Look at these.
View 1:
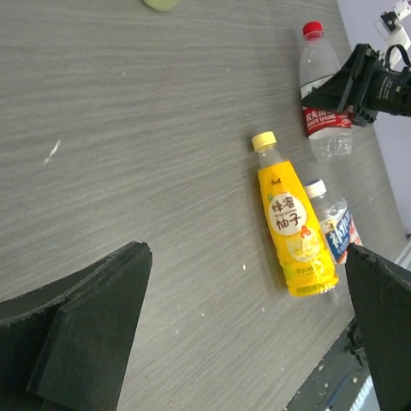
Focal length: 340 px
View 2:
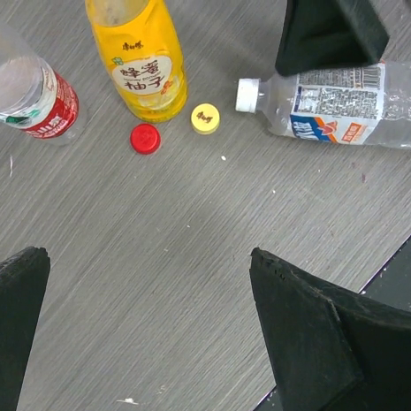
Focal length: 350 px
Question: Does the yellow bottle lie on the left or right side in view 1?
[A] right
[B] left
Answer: A

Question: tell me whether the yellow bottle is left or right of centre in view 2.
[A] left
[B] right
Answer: A

